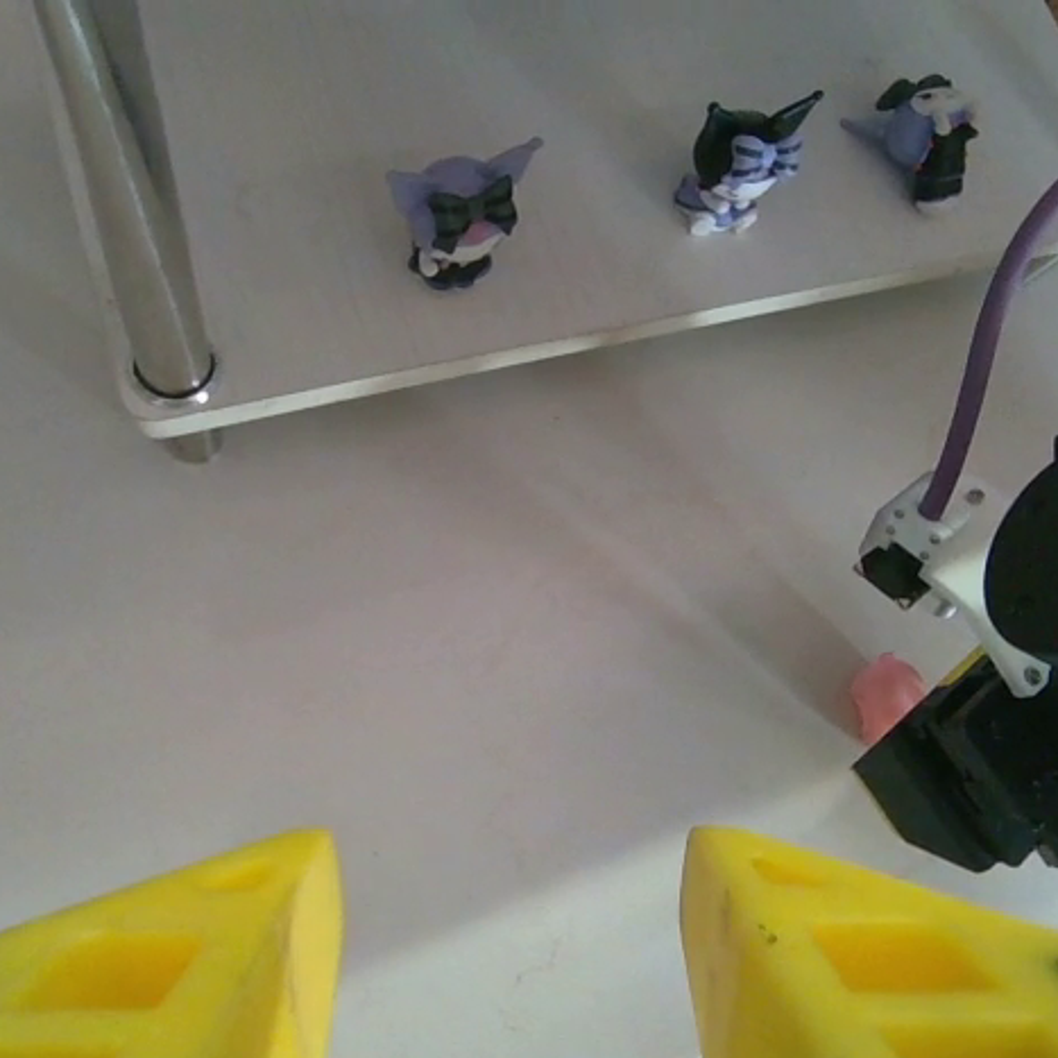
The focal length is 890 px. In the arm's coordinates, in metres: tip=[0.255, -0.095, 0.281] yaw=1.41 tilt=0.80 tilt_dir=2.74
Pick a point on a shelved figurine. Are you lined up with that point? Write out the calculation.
Shelved figurine: at (746, 152)
Going straight down, the gripper lands at: (351, 850)
Offset right in the image ~ 0.130 m
Offset up in the image ~ 0.247 m
Image right, in the arm's axes = (cos(yaw), sin(yaw)) = (cos(1.41), sin(1.41)) = (0.160, 0.987)
Image up, in the arm's axes = (-sin(yaw), cos(yaw)) = (-0.987, 0.160)
Move = offset right * image right + offset up * image up = 0.130 * (0.160, 0.987) + 0.247 * (-0.987, 0.160) = (-0.223, 0.168) m
Goal = tip + move = (0.255, -0.095) + (-0.223, 0.168) = (0.032, 0.073) m
Distance to move = sqrt((-0.223)**2 + 0.168**2) = 0.279 m
Lined up (within 0.02 m)? 0.279 >= 0.02, so no
